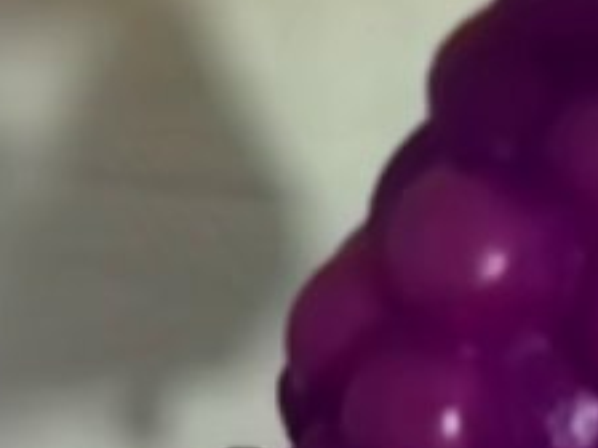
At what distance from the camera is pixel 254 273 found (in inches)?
13.26

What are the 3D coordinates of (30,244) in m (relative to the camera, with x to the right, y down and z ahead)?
(-0.090, 0.006, 0.337)

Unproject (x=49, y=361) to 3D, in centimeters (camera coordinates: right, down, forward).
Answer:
(-8.4, 4.5, 33.7)

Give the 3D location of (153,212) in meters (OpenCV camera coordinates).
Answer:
(-0.048, -0.004, 0.337)

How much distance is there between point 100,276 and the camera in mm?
337

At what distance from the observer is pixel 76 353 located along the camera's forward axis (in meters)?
0.337

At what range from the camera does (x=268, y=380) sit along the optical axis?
336 millimetres

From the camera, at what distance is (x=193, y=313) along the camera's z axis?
33.7 centimetres

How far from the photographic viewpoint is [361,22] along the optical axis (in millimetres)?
336

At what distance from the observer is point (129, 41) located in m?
0.337

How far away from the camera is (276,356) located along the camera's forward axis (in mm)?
336

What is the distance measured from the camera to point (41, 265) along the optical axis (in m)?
0.337
